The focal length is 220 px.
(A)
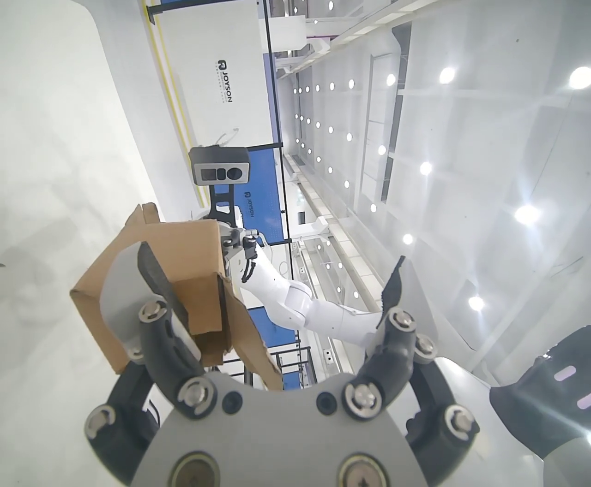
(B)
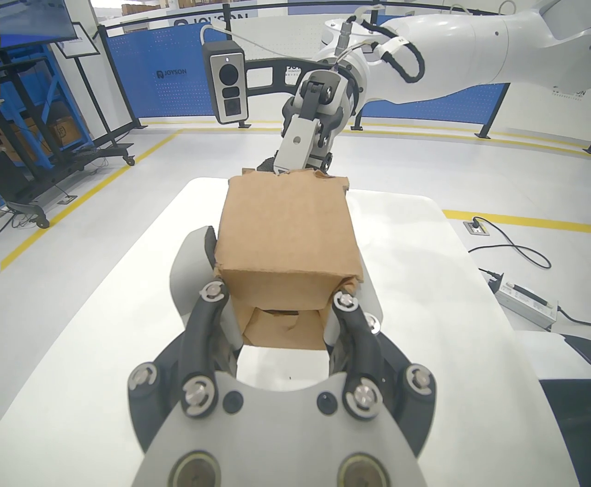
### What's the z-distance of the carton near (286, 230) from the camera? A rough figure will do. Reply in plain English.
The depth is 11cm.

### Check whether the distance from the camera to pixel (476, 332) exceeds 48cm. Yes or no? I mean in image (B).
no

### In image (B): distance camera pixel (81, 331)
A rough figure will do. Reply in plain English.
Somewhere near 27cm.

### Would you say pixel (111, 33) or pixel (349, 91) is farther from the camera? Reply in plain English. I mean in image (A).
Looks like pixel (349, 91).

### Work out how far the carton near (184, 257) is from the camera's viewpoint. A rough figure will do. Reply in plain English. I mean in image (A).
I'd say 14cm.

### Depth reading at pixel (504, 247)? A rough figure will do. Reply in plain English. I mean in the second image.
Somewhere near 120cm.

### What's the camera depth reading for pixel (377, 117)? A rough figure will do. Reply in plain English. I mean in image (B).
It's roughly 250cm from the lens.

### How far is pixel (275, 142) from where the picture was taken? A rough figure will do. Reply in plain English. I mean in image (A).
I'd say 270cm.

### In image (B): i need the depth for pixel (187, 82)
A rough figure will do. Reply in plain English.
Roughly 244cm from the viewpoint.

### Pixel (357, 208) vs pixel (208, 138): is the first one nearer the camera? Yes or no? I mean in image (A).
no

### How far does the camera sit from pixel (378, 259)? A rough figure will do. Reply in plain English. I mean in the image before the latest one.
Approximately 580cm.

